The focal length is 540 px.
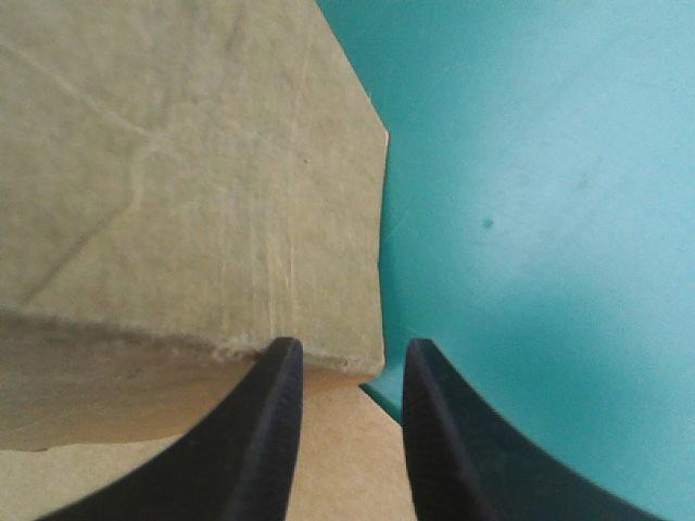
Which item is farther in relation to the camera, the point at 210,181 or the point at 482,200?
the point at 482,200

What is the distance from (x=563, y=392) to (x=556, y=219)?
66 millimetres

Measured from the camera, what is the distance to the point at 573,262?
0.207 metres

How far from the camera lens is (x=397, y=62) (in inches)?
9.33

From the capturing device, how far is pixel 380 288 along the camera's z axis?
232 mm

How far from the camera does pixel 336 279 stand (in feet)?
0.561

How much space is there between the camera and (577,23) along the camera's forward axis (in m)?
0.213

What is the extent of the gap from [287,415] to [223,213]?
4.4cm

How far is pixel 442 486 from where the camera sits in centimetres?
8.1

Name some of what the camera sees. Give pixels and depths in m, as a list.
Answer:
- box (164, 163): 0.101 m

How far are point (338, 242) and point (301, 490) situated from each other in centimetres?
12.5

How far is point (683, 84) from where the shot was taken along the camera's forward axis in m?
0.199

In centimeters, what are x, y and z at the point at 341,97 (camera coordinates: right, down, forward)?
(-0.2, -4.9, 18.9)

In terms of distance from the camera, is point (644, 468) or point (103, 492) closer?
point (103, 492)

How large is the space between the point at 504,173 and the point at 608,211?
0.134 ft

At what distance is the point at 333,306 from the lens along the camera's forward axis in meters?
0.167

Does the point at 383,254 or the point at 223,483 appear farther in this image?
the point at 383,254

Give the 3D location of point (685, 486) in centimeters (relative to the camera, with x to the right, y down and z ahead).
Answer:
(11.9, 8.8, 18.8)
